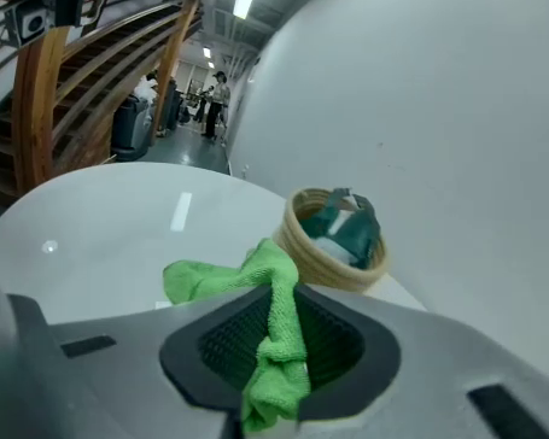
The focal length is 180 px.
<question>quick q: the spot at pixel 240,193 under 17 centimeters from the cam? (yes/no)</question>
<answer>No.</answer>
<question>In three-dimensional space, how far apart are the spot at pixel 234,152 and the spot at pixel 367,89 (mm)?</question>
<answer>2200</answer>
